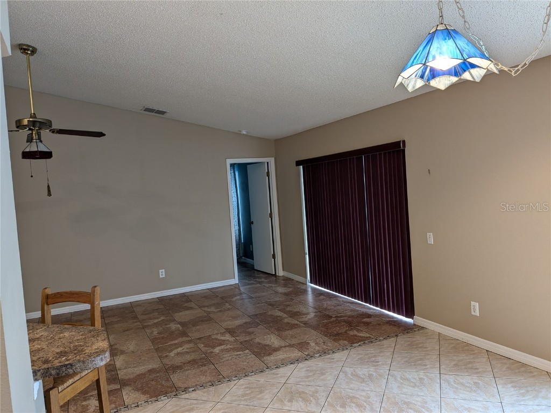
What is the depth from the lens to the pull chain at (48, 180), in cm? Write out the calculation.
Edge pixels: (47, 160), (49, 197)
Physical size across the line of sight: about 37.7 cm
Size in pixels = sqrt((49 - 47)^2 + (197 - 160)^2) = 37 px
Focal length: about 430 px
Depth = focal length * physical size / size in pixels = 430 * 37.7 / 37 = 438.1 cm
